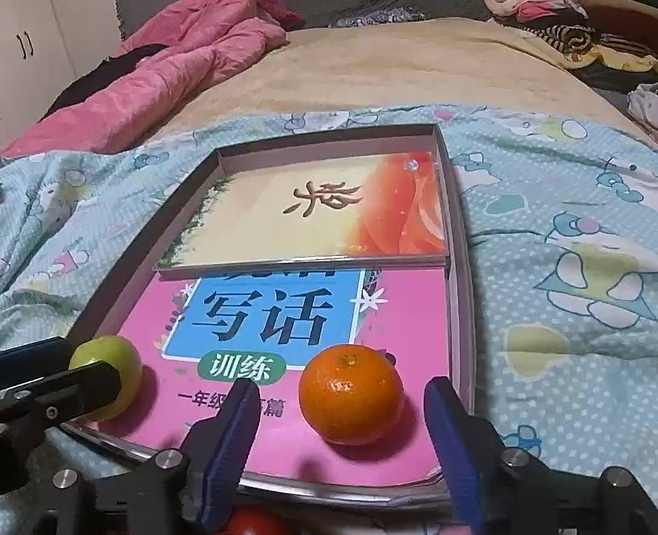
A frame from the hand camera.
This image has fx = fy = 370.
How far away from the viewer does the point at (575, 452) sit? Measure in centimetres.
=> 11.8 centimetres
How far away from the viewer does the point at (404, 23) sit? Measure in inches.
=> 51.2 inches
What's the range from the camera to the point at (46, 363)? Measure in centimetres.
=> 15.3 centimetres
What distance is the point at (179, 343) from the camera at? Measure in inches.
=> 8.1 inches
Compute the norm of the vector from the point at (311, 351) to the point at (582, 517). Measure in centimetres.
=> 14.7 centimetres
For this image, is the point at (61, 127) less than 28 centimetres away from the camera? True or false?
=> false
